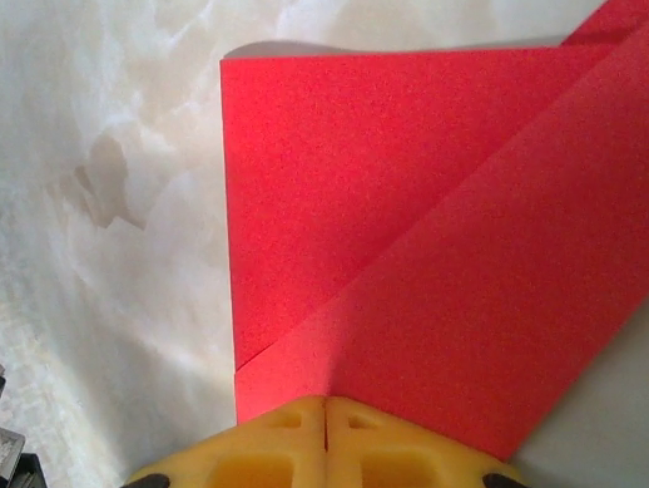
Q: Tell me which of the surface at (395, 355) and the surface at (182, 63) is more distant from the lens.
A: the surface at (182, 63)
Q: Estimate the distance that separates the surface at (248, 163) and the paper near (421, 245). A rough figure will do.
A: 4 cm
Q: Tell me how far into the scene the paper near (421, 245) sits, measured from the camera. A rough figure will do.
A: 7 cm
Q: Find the distance between the surface at (350, 188) and the camera. A rough figure will do.
A: 8 cm
Q: Give the depth of the surface at (248, 163) relative to the camera. A rough figure will do.
A: 9 cm
